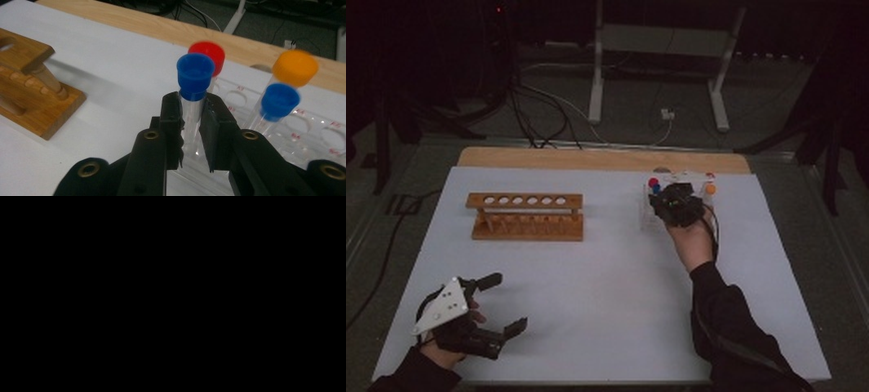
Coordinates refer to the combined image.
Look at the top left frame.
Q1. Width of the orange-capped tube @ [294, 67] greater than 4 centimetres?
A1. No.

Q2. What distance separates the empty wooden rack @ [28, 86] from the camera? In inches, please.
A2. 9.2

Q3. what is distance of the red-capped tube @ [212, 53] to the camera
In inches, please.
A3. 3.8

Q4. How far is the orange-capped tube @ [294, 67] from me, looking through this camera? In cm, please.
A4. 9.7

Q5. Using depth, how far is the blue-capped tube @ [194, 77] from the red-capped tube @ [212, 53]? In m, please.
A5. 0.035

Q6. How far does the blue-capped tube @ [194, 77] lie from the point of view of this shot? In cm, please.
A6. 6.9

